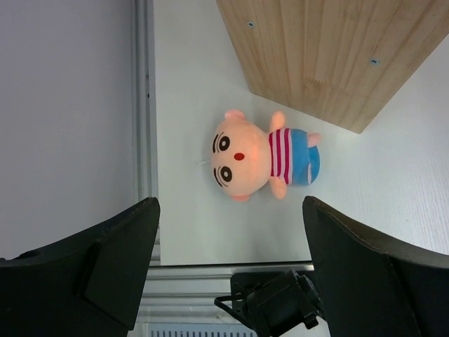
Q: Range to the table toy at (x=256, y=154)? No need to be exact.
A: 39 centimeters
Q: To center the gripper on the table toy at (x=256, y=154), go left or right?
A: right
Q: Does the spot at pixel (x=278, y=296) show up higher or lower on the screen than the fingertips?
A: lower
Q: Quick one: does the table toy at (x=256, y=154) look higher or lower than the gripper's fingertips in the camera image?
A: higher
